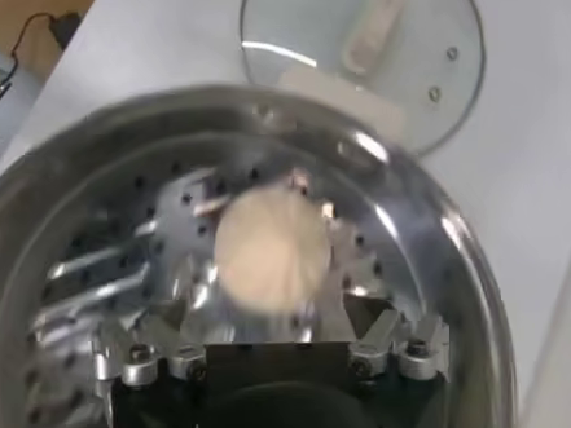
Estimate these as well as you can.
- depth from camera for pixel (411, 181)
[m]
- 0.259 m
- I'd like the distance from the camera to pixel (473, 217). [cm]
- 48.4 cm
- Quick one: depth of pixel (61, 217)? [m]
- 0.256 m
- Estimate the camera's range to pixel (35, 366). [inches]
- 9.9 in
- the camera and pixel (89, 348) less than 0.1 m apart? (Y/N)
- N
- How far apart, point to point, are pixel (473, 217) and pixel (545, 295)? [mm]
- 118 mm
